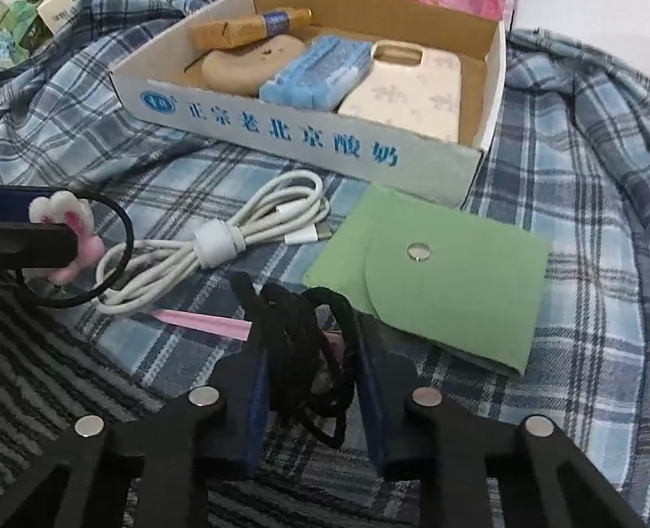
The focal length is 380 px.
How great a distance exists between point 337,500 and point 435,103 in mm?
207

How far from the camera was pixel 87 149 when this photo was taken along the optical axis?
20.6cm

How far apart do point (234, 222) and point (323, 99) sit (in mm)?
85

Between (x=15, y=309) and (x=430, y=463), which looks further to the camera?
(x=15, y=309)

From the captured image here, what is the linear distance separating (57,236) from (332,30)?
0.278m

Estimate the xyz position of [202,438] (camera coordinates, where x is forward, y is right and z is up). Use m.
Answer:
(0.069, -0.024, -0.036)

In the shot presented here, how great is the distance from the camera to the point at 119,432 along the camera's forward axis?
2.59 inches

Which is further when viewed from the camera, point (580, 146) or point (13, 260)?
point (580, 146)

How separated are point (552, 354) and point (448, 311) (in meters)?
0.048

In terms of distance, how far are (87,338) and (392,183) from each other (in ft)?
0.508

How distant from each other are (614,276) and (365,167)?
0.136 metres

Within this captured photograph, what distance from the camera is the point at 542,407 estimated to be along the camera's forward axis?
0.379 ft

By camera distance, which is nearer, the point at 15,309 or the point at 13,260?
the point at 13,260

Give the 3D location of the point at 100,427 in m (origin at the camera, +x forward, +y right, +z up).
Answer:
(0.063, -0.045, -0.035)

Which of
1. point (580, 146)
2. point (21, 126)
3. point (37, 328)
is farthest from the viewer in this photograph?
point (21, 126)

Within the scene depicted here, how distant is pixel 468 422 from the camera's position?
72 millimetres

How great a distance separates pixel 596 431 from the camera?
10.7cm

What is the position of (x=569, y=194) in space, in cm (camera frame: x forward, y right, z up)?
(17.5, 13.4, 3.4)

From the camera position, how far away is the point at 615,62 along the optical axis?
0.224 meters

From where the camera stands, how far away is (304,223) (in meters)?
0.168

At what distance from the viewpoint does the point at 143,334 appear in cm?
14.0

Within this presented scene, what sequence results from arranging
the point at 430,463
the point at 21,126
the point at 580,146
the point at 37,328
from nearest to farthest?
the point at 430,463 < the point at 37,328 < the point at 580,146 < the point at 21,126

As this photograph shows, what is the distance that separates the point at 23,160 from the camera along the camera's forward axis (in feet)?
0.686
